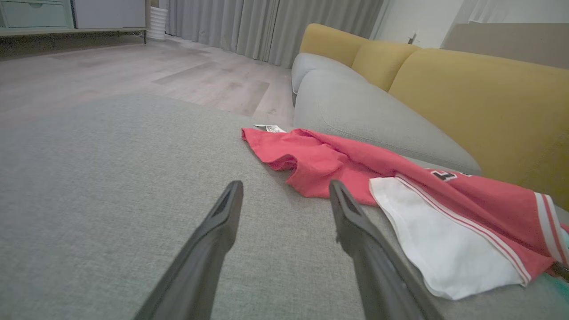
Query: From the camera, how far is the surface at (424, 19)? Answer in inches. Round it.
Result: 71
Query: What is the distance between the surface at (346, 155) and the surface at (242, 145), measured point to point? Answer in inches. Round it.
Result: 6
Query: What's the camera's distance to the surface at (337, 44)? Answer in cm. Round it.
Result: 244
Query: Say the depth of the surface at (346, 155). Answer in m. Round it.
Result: 0.30
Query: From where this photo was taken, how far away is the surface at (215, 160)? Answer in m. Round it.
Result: 0.25
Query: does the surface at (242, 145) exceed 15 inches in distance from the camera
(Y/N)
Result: N
